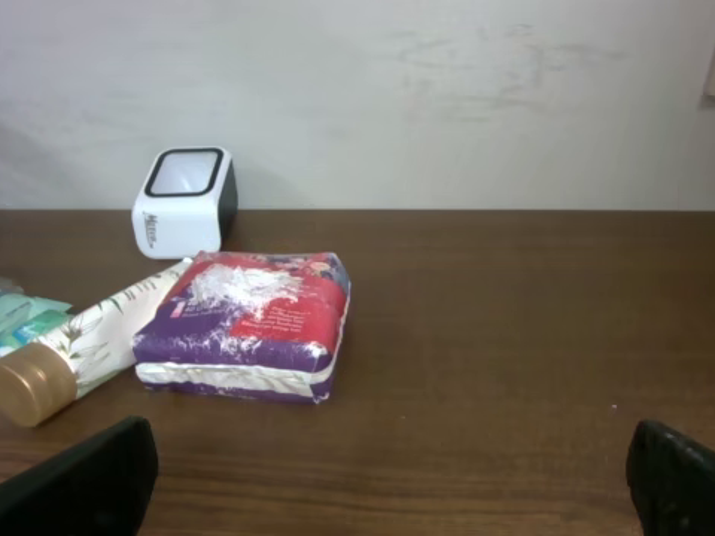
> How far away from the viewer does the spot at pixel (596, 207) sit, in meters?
0.601
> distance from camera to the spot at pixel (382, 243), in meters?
0.550
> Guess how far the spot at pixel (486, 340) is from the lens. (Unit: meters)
0.389
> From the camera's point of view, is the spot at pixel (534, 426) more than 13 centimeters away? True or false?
True.
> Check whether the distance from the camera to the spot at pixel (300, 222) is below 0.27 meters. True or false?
False.
